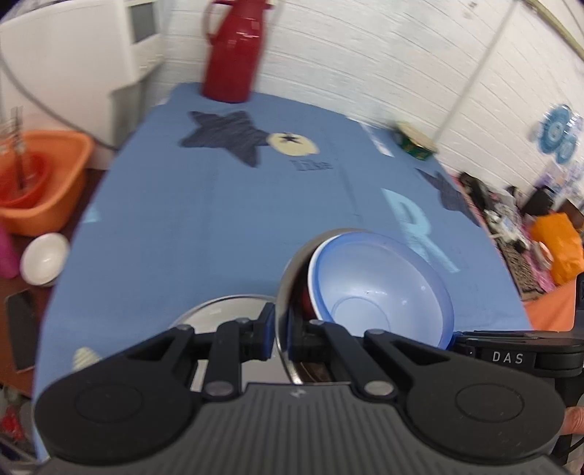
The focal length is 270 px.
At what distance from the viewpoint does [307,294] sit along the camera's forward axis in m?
0.15

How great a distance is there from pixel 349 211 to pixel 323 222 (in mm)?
66

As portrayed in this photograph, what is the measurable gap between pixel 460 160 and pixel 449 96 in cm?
31.7

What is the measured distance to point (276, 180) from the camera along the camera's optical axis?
0.44 meters

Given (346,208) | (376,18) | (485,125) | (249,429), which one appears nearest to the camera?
(249,429)

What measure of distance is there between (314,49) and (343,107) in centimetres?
21.4

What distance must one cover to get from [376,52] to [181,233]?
2.367 feet

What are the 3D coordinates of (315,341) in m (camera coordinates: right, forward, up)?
(0.005, 0.103, -0.039)

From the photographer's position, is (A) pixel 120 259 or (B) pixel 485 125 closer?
(A) pixel 120 259

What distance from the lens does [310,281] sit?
5.85 inches

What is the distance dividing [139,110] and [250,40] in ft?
1.31

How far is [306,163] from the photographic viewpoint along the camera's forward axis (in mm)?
511

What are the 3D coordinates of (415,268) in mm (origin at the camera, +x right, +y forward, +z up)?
(85, 192, -20)

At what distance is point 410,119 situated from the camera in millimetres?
811

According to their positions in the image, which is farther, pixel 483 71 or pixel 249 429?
pixel 483 71

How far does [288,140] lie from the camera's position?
1.796ft

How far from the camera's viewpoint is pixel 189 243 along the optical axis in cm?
31.1

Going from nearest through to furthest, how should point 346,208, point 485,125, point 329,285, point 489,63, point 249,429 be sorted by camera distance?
1. point 249,429
2. point 329,285
3. point 346,208
4. point 489,63
5. point 485,125

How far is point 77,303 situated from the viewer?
0.21m

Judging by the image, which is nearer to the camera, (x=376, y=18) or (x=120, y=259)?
(x=120, y=259)

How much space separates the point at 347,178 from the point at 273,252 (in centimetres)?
26.1

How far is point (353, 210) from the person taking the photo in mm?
462

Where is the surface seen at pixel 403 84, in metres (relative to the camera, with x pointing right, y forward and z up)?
(0.320, 0.713, 0.497)
